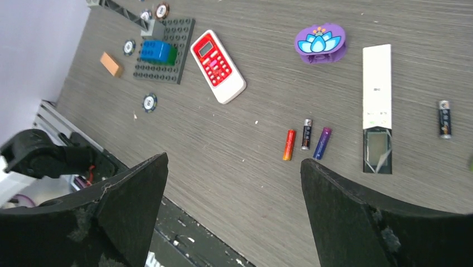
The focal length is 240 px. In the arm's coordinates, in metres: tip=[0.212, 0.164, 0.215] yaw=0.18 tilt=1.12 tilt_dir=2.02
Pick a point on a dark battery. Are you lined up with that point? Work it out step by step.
Dark battery: at (444, 104)
Going straight down, the gripper lands at: (308, 169)
Error right in the image ≈ 0.152 m
Error up in the image ≈ 0.070 m
Image right, in the arm's axes = (cos(yaw), sin(yaw)) = (cos(0.18), sin(0.18)) = (0.984, 0.179)
Image up, in the arm's axes = (-sin(yaw), cos(yaw)) = (-0.179, 0.984)
Move = error right × image right + error up × image up = 0.152 × (0.984, 0.179) + 0.070 × (-0.179, 0.984) = (0.137, 0.096) m
Target = tip + move = (0.212, 0.164) + (0.137, 0.096) = (0.349, 0.260) m
Length of the move = √(0.137² + 0.096²) = 0.167 m
Lined up (within 0.02 m)? 0.167 ≥ 0.02, so no
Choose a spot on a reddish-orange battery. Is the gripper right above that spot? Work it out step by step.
Reddish-orange battery: at (291, 133)
Going straight down, the gripper lands at: (308, 169)
Error right in the image ≈ -0.018 m
Error up in the image ≈ 0.050 m
Image right, in the arm's axes = (cos(yaw), sin(yaw)) = (cos(0.18), sin(0.18)) = (0.984, 0.179)
Image up, in the arm's axes = (-sin(yaw), cos(yaw)) = (-0.179, 0.984)
Move = error right × image right + error up × image up = -0.018 × (0.984, 0.179) + 0.050 × (-0.179, 0.984) = (-0.027, 0.046) m
Target = tip + move = (0.212, 0.164) + (-0.027, 0.046) = (0.185, 0.210) m
Length of the move = √((-0.027)² + 0.046²) = 0.053 m
Lined up (within 0.02 m)? 0.053 ≥ 0.02, so no
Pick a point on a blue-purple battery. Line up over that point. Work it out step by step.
Blue-purple battery: at (319, 151)
Going straight down, the gripper lands at: (308, 169)
Error right in the image ≈ 0.017 m
Error up in the image ≈ 0.022 m
Image right, in the arm's axes = (cos(yaw), sin(yaw)) = (cos(0.18), sin(0.18)) = (0.984, 0.179)
Image up, in the arm's axes = (-sin(yaw), cos(yaw)) = (-0.179, 0.984)
Move = error right × image right + error up × image up = 0.017 × (0.984, 0.179) + 0.022 × (-0.179, 0.984) = (0.013, 0.025) m
Target = tip + move = (0.212, 0.164) + (0.013, 0.025) = (0.225, 0.189) m
Length of the move = √(0.013² + 0.025²) = 0.028 m
Lined up before the move (within 0.02 m)? 0.028 ≥ 0.02, so no
